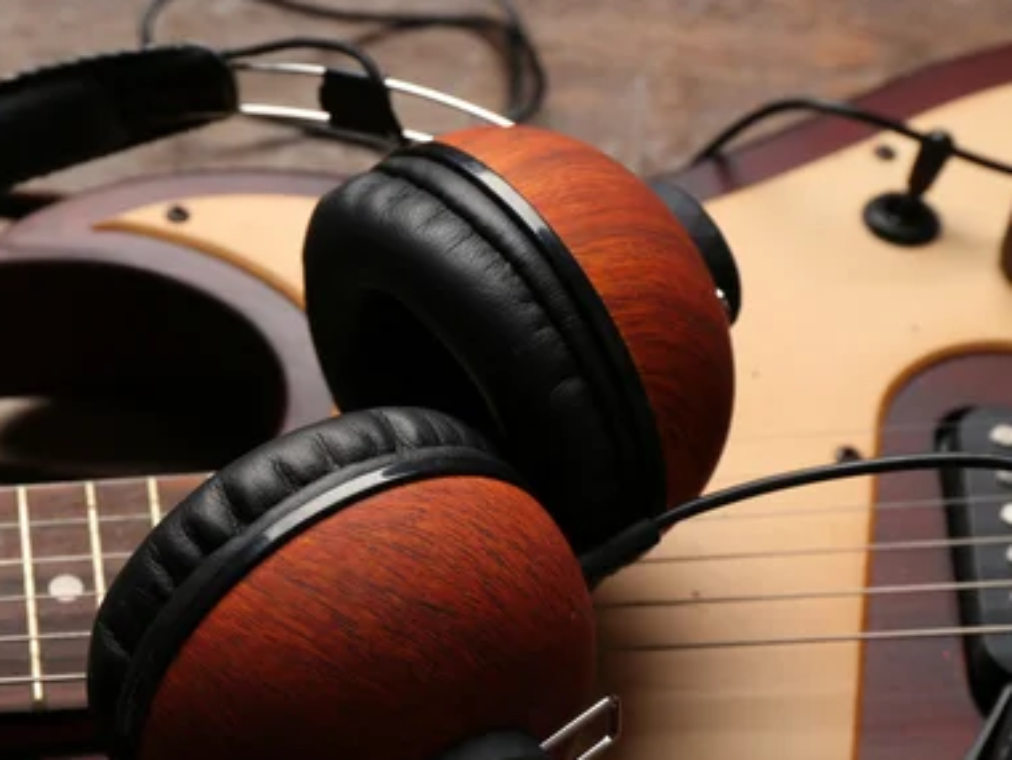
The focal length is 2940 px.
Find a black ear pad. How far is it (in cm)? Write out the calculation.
Position in the image: (243, 522)
Edge pixels: (88, 665), (428, 410)
Size in pixels = √((428 - 88)² + (665 - 410)²) = 425 px
True size ≈ 6.5 cm
Distance = focal length · true size / size in pixels = 2940 · 6.5 / 425 = 45.0 cm
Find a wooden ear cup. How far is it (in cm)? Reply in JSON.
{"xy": [367, 668], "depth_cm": 44.4}
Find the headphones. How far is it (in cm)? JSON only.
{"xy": [293, 556], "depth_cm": 44.4}
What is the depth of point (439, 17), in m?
0.71
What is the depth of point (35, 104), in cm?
56.2
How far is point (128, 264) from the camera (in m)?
0.62
